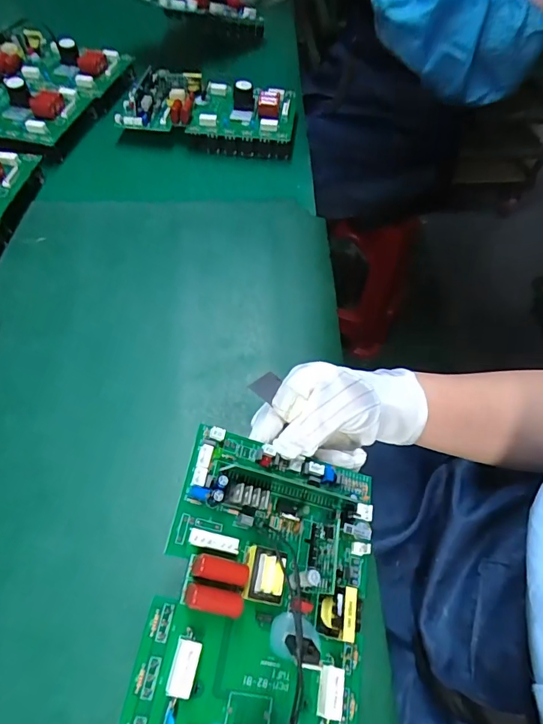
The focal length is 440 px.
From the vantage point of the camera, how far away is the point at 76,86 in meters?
0.581

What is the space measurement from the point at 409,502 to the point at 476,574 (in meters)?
0.079

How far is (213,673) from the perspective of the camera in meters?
0.219

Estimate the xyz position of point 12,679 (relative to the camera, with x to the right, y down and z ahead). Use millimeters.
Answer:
(-156, 192, 264)

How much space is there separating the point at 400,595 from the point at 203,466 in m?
0.270

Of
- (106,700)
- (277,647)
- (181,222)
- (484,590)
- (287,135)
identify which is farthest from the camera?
(287,135)

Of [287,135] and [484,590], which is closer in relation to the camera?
[484,590]

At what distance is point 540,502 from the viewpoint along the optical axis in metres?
0.301

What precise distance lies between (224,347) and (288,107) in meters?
0.365

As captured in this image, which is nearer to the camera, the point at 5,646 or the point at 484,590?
the point at 5,646

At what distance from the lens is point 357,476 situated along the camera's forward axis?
11.75 inches

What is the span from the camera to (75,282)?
0.442 meters

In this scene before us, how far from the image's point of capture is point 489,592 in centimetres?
36.9

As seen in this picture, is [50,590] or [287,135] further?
[287,135]

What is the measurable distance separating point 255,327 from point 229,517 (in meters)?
0.204

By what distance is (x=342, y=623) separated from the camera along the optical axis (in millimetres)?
235

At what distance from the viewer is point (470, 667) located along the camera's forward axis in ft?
1.140

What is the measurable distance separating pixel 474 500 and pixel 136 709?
1.030 feet

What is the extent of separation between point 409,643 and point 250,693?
0.745 feet

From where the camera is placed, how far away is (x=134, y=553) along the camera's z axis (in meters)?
0.312

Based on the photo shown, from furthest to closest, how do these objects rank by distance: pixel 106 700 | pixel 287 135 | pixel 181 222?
1. pixel 287 135
2. pixel 181 222
3. pixel 106 700

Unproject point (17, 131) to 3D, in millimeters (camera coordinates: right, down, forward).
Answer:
(-307, -279, 528)

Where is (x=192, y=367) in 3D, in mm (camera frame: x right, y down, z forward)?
(-70, 5, 389)
